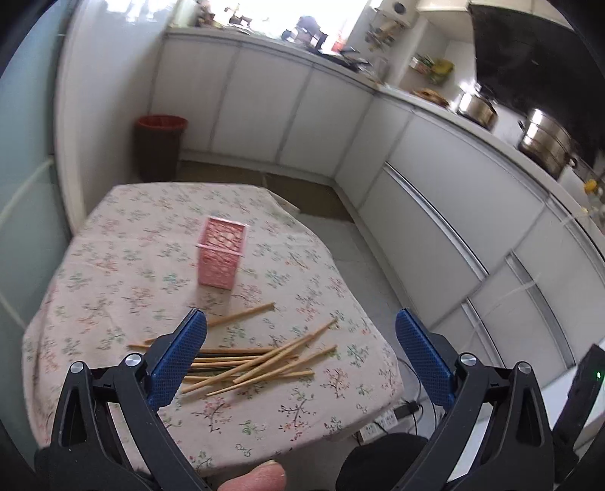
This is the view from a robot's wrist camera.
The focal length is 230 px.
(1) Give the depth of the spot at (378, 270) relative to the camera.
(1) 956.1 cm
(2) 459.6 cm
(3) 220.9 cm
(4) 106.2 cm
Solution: 4
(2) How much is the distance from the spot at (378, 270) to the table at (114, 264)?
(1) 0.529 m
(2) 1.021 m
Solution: 2
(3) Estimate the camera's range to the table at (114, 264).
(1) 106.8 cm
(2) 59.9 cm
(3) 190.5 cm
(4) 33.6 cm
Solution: 4
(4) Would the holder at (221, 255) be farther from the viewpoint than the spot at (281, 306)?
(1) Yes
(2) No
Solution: 2
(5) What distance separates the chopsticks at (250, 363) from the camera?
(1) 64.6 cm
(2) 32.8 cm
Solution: 2
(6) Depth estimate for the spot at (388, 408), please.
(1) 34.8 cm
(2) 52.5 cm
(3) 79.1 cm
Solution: 1
